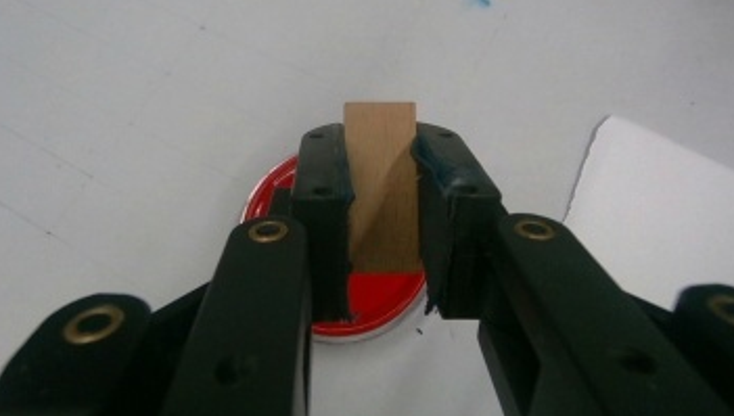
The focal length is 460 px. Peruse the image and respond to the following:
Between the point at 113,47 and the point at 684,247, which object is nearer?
the point at 684,247

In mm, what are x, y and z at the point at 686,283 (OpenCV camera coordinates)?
(126, 29, 182)

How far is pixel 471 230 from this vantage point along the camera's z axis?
3.28 inches

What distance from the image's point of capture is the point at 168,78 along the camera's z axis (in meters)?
0.214

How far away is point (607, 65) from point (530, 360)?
0.603ft

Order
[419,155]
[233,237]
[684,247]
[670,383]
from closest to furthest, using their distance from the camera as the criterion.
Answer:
[670,383] < [233,237] < [419,155] < [684,247]

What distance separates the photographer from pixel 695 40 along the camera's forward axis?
0.692ft

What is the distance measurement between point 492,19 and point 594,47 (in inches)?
1.92

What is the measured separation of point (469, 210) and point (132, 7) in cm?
22.6

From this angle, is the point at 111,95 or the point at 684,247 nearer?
the point at 684,247

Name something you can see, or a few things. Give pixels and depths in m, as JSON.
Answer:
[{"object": "red ink dish", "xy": [381, 304], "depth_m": 0.170}, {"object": "small wooden block", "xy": [383, 178], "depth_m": 0.101}]

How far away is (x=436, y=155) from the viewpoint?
94mm

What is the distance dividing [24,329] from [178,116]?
111 mm

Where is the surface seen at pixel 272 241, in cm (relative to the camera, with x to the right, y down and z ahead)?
(-1.5, 0.5, 7.4)

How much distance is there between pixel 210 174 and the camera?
20.1 centimetres

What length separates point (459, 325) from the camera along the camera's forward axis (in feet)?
0.593

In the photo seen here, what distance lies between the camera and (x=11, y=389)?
0.049 metres

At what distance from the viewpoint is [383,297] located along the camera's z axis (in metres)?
0.171
